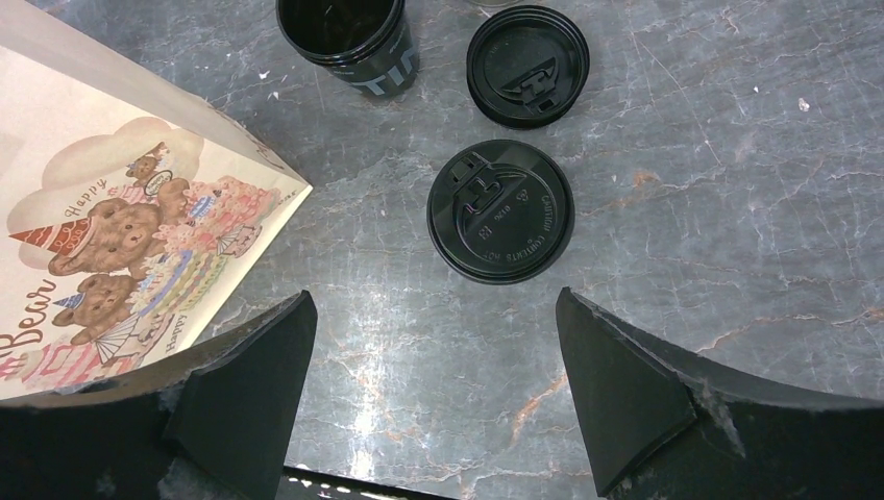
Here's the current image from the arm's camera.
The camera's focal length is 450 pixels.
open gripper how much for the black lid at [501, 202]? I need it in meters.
About 0.086 m.
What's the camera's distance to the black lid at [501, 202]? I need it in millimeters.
About 268 mm.
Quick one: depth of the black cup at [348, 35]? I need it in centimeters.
About 35.2 cm.
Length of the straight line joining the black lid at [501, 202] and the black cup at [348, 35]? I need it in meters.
About 0.196 m.
